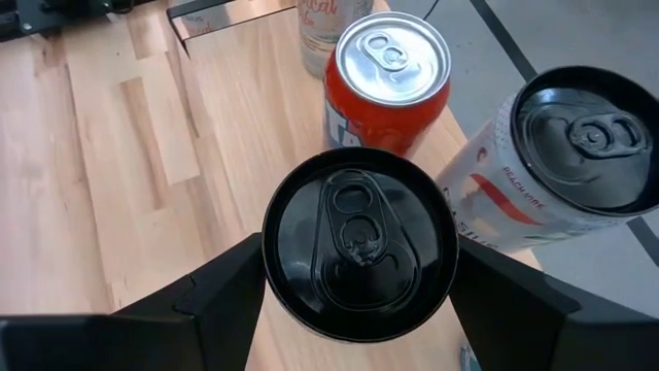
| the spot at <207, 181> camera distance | 42 centimetres |
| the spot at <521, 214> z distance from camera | 12 centimetres |
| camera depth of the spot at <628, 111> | 12 centimetres |
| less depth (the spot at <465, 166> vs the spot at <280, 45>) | the spot at <465, 166> |
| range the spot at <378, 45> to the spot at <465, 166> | 7 centimetres |
